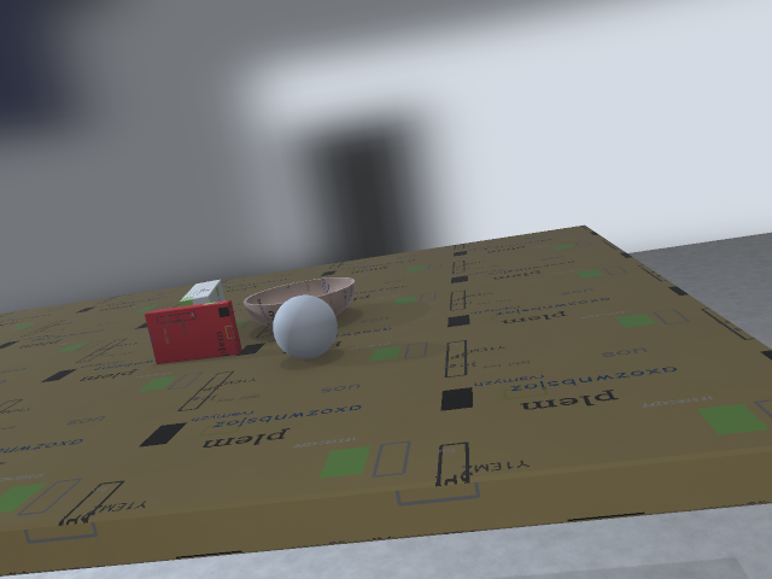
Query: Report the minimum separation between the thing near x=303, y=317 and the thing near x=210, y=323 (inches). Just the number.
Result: 3
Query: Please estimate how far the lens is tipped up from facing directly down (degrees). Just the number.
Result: 79
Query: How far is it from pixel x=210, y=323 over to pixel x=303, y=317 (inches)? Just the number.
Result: 5
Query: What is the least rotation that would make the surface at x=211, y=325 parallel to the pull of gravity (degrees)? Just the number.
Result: 0
